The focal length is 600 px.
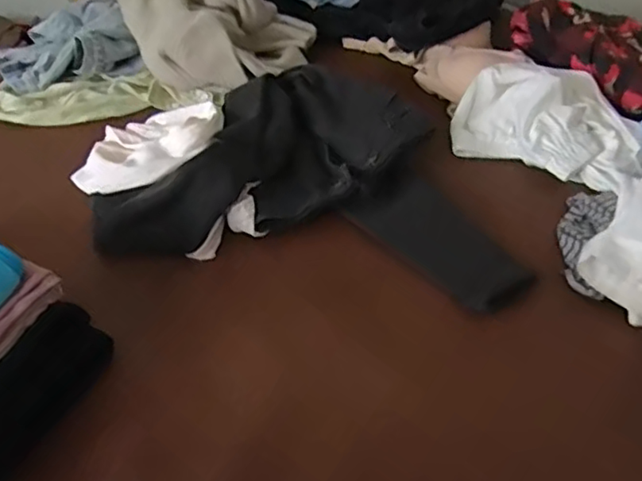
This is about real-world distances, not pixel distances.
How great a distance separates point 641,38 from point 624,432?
850 millimetres

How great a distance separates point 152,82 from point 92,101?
0.359 ft

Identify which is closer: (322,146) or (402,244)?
(402,244)

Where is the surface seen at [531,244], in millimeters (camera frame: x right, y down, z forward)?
(276, 5, 786)

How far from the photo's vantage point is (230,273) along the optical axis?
2.557 ft

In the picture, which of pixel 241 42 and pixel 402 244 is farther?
pixel 241 42

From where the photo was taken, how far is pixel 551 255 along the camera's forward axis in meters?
0.78

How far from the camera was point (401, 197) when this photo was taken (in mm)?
801

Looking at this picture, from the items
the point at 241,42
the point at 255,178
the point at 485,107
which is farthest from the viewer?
the point at 241,42

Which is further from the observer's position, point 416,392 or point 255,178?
point 255,178

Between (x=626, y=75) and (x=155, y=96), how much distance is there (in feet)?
2.73

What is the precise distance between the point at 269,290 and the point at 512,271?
307 millimetres

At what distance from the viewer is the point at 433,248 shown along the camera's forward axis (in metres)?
0.77

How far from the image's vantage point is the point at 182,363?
691mm

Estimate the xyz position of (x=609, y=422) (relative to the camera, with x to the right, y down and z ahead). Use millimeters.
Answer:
(328, 207, 682)

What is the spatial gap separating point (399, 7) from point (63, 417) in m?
0.96

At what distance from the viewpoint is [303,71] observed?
1010 mm

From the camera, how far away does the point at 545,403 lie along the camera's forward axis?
715 millimetres

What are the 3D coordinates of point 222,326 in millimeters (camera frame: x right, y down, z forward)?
(-120, 105, 728)

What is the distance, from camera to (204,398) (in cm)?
67.8

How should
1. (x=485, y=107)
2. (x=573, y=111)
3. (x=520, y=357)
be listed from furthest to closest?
(x=485, y=107) → (x=573, y=111) → (x=520, y=357)

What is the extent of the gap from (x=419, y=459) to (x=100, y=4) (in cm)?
105.3

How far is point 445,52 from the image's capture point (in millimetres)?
1126
